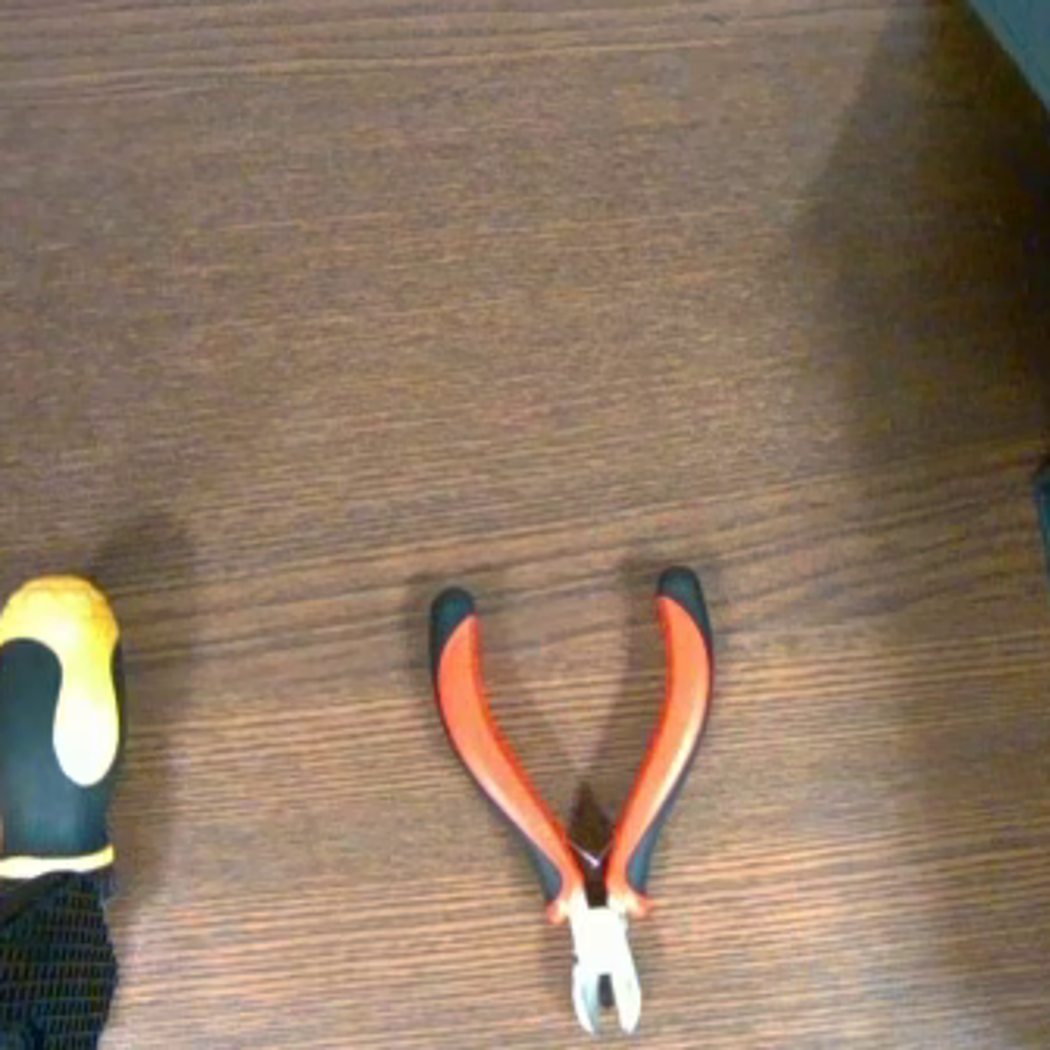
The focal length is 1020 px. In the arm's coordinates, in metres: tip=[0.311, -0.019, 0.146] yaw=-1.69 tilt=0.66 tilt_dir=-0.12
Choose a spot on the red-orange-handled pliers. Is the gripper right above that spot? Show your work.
Red-orange-handled pliers: pixel (595, 885)
Spot straight below the gripper: (584, 837)
Gap right in the image: about 0.002 m
Gap up in the image: about -0.011 m
Image right, in the arm's axes = (cos(yaw), sin(yaw)) = (cos(-1.69), sin(-1.69)) = (-0.119, -0.993)
Image up, in the arm's axes = (-sin(yaw), cos(yaw)) = (0.993, -0.119)
Move = gap right * image right + gap up * image up = 0.002 * (-0.119, -0.993) + (-0.011) * (0.993, -0.119) = (-0.011, -0.001) m
Target = tip + move = (0.311, -0.019) + (-0.011, -0.001) = (0.300, -0.020) m
Length of the move = sqrt((-0.011)^2 + (-0.001)^2) = 0.011 m
Lined up (within 0.02 m)? 0.011 < 0.02, so yes
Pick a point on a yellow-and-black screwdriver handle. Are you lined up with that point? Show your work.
Yellow-and-black screwdriver handle: pixel (51, 698)
Spot straight below the gripper: (584, 837)
Gap right in the image: about -0.117 m
Gap up in the image: about 0.029 m
Image right, in the arm's axes = (cos(yaw), sin(yaw)) = (cos(-1.69), sin(-1.69)) = (-0.119, -0.993)
Image up, in the arm's axes = (-sin(yaw), cos(yaw)) = (0.993, -0.119)
Move = gap right * image right + gap up * image up = -0.117 * (-0.119, -0.993) + 0.029 * (0.993, -0.119) = (0.043, 0.113) m
Target = tip + move = (0.311, -0.019) + (0.043, 0.113) = (0.354, 0.094) m
Length of the move = sqrt(0.043^2 + 0.113^2) = 0.121 m
Lined up (within 0.02 m)? 0.121 >= 0.02, so no
